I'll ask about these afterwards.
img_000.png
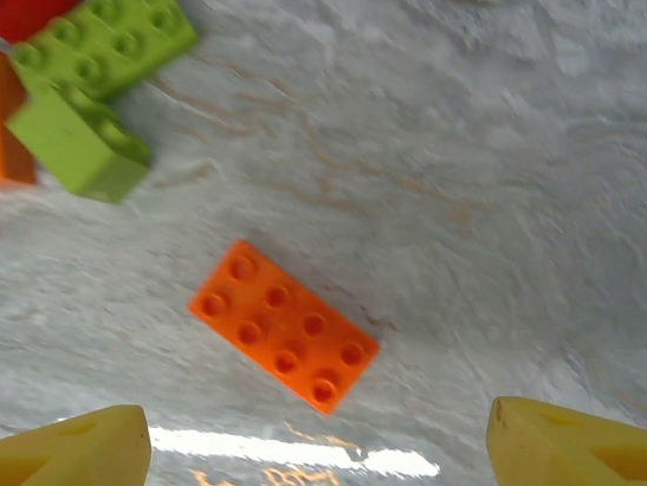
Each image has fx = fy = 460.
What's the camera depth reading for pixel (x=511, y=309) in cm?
16.9 centimeters

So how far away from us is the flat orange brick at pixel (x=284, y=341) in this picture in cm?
16.0 centimeters

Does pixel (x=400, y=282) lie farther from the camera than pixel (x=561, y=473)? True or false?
True

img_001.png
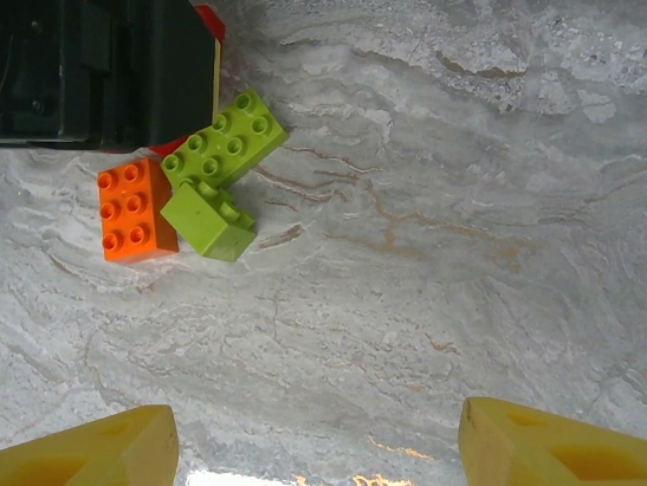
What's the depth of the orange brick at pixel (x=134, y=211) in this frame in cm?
22.5 centimeters

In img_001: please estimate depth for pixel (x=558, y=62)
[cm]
20.1 centimeters

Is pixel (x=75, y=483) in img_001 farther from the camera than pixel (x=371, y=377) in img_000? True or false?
False

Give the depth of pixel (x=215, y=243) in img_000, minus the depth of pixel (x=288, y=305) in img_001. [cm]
-4.9 centimeters

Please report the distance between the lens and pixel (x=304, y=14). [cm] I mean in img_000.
17.3 centimeters

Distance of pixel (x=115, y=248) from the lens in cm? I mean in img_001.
22.6 centimeters

